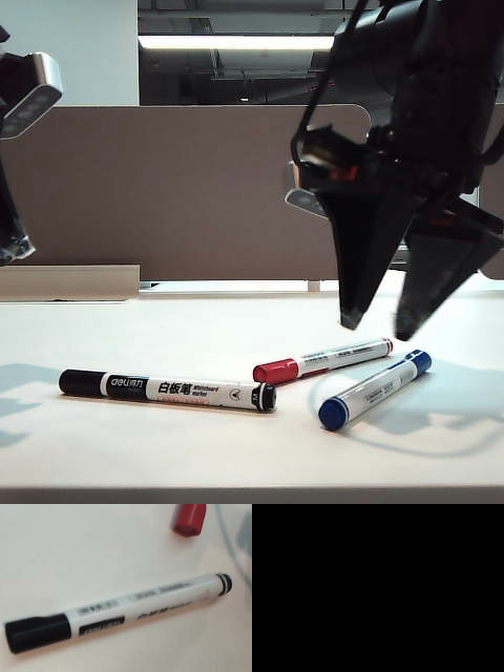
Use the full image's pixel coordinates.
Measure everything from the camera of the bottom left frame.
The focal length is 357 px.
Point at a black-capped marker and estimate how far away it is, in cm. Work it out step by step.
Location: (115, 612)
Endpoints: (116, 598), (122, 624)
Apparent size = sqrt((122 - 116)**2 + (624 - 598)**2) = 27 px
Actual size ~ 1.5 cm
Depth = focal length * actual size / apparent size = 357 * 1.5 / 27 = 19.8 cm
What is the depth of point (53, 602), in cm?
19.7
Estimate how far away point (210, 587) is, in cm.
22.1
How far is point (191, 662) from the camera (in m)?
0.226
